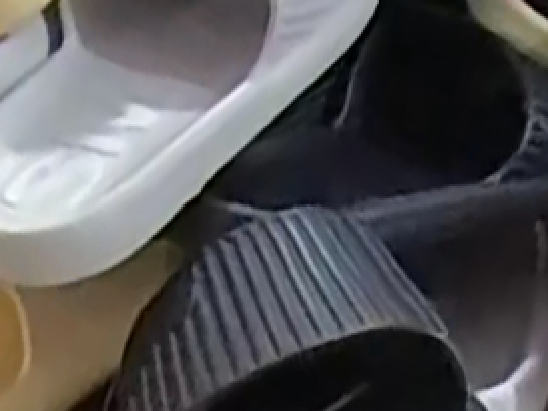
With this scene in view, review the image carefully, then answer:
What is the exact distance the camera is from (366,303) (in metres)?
0.410

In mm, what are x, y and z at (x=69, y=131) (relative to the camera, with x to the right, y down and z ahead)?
(-76, -28, 496)

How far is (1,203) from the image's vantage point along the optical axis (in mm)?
458

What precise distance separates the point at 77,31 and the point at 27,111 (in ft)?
0.166

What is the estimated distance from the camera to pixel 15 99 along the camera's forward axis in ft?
1.638

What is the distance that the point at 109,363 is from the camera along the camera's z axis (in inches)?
19.23

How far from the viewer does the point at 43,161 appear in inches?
18.99

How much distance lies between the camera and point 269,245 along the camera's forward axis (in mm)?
448

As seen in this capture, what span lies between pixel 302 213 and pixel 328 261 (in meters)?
0.029

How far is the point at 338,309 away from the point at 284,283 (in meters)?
0.023

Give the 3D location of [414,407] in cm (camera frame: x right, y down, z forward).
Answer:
(4.1, 6.0, 38.6)

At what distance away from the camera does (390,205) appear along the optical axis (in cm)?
49.6

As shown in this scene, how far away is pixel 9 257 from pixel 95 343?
6.2 centimetres

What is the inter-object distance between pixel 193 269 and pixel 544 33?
238 mm

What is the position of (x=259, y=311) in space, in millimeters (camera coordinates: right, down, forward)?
(-4, 34, 420)

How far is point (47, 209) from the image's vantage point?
1.513ft

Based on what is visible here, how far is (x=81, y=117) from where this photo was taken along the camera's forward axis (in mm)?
502
